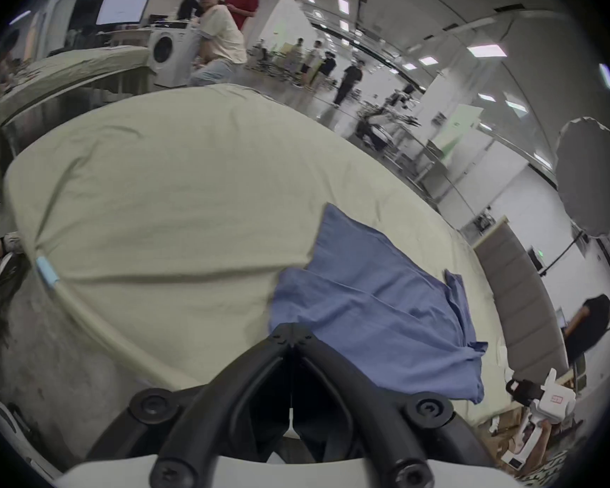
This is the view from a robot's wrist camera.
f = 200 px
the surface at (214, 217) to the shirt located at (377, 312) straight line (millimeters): 299
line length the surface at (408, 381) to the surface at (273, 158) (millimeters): 551
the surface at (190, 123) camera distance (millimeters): 401
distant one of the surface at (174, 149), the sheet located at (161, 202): surface at (174, 149)
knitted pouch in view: False
